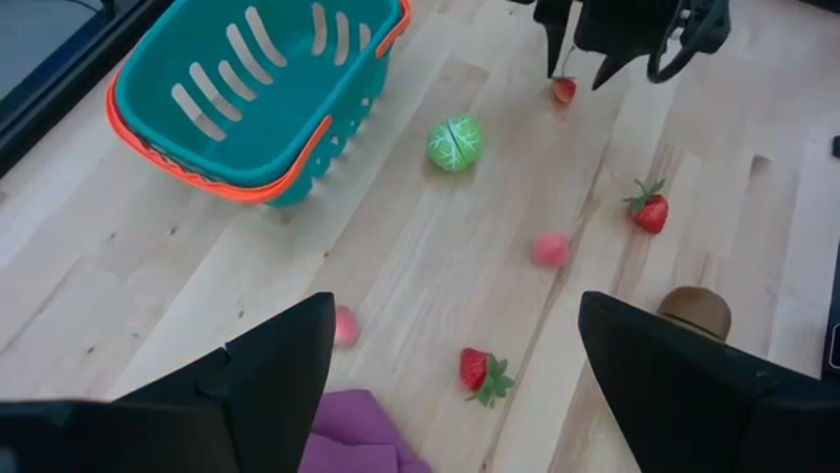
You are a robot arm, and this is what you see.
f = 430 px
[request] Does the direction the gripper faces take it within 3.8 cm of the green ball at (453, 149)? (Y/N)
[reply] Y
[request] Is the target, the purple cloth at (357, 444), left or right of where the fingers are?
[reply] The answer is left.
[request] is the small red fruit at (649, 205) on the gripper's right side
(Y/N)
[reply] Y
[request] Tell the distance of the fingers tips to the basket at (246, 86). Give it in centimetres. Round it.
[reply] Distance is 41 cm.
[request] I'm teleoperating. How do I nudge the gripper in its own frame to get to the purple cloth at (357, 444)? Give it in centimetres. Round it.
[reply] The hand-frame displacement from the fingertips to the purple cloth at (357, 444) is 6 cm left, 19 cm down and 14 cm forward.
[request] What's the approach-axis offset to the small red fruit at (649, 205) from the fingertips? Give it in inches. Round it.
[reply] 11 in forward.
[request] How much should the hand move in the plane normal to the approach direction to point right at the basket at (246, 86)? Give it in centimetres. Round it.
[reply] The sideways and vertical offset from the gripper's axis to the basket at (246, 86) is 19 cm left and 6 cm up.
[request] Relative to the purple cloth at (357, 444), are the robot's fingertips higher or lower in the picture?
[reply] The robot's fingertips are higher in the picture.
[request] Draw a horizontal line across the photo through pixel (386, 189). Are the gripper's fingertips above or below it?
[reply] The gripper's fingertips appear below pixel (386, 189) in the photo.
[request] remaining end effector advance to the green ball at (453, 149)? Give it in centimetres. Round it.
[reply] 28 cm along the approach axis.
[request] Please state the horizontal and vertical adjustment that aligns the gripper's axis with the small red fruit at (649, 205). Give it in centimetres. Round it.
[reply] The gripper should go 19 cm right and 4 cm down.
